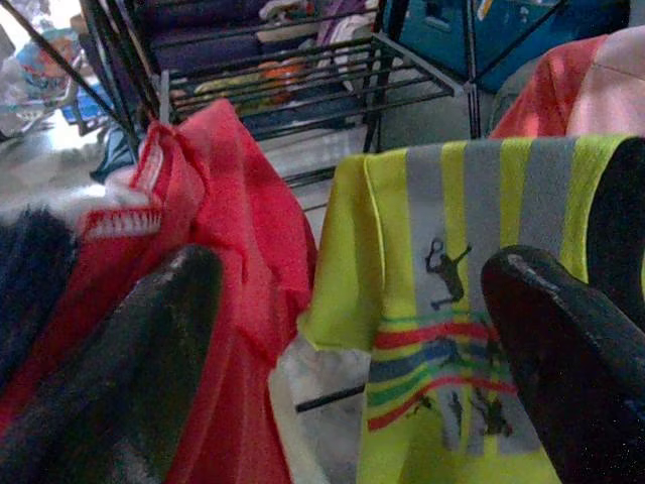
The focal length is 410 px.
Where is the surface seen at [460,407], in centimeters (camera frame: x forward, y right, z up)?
(29.3, 9.6, -11.8)

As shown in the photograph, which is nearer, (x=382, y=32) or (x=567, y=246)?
(x=567, y=246)

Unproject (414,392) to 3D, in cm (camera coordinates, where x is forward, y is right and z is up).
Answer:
(30.7, 6.6, -11.2)

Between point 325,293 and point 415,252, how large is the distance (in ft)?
0.24

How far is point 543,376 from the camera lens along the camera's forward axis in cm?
7.6

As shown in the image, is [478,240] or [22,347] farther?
[478,240]

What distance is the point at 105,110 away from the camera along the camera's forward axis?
0.44 m

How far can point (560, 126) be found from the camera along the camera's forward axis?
29.2 centimetres

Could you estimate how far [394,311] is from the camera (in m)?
0.27

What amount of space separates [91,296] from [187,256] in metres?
0.02

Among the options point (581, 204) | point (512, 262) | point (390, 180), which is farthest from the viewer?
point (390, 180)

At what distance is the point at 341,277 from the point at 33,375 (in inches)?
8.69

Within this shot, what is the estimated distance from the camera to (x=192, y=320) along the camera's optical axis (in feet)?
0.26

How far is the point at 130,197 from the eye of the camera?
0.295ft

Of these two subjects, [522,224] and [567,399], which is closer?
[567,399]

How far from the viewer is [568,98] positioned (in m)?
0.28

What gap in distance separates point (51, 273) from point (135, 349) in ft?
0.07

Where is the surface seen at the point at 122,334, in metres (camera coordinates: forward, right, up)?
(0.062, -0.031, -0.014)

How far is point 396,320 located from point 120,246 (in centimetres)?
21.9

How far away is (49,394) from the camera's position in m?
0.06

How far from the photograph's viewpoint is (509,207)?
0.647 feet

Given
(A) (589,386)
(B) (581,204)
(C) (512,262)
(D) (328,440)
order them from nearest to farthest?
(A) (589,386)
(C) (512,262)
(B) (581,204)
(D) (328,440)
